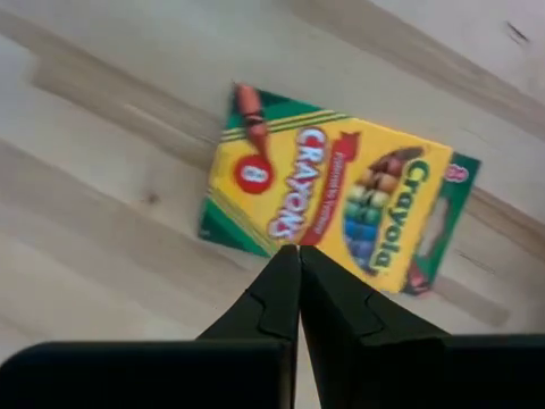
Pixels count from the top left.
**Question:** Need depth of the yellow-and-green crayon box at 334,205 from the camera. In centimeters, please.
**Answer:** 16.4 cm.

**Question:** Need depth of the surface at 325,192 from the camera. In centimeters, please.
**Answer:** 16.3 cm.

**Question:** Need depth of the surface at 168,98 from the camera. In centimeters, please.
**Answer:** 16.7 cm.

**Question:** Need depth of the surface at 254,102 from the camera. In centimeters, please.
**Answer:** 15.7 cm.

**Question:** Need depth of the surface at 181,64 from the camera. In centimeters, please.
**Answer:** 16.3 cm.

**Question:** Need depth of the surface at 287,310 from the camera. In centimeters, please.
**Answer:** 6.9 cm.

